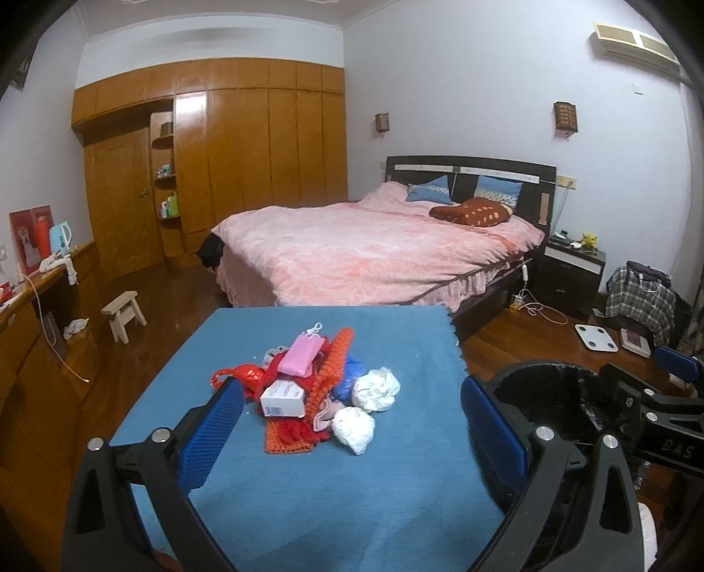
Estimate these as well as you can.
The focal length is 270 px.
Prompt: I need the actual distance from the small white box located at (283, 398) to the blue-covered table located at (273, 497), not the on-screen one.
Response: 0.13 m

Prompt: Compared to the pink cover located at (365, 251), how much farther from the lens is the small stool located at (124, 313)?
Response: 0.38 m

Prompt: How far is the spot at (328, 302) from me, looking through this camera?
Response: 0.76 m

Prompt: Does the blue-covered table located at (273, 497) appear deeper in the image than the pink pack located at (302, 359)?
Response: No

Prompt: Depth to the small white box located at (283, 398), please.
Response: 0.31 m

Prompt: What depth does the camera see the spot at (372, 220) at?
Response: 1.65 m

